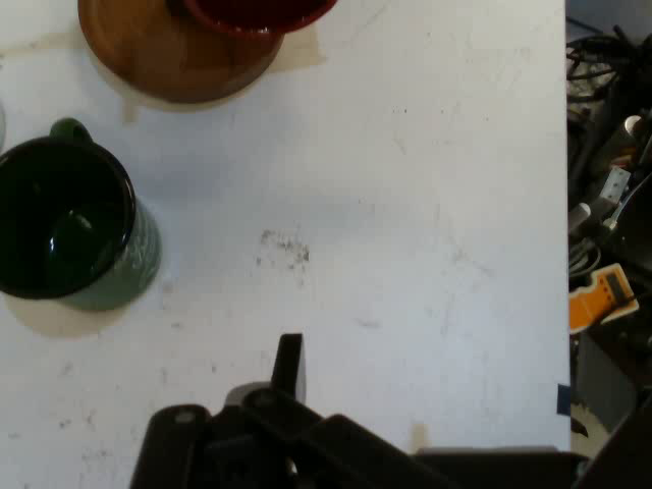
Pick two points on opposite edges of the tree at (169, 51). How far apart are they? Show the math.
True size ≈ 12.7 cm
Edges: (93, 51), (277, 51)
Size in pixels = 277 - 93 = 184 px
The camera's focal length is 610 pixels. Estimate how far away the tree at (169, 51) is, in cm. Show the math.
Depth = focal length × true size / size in pixels = 610 × 12.7 / 184 = 42.1 cm
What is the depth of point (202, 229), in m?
0.41
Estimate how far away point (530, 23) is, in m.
0.44
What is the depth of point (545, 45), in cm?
43.9
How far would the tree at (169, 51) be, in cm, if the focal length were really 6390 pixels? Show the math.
Depth = focal length × true size / size in pixels = 6390 × 12.7 / 184 = 441.0 cm
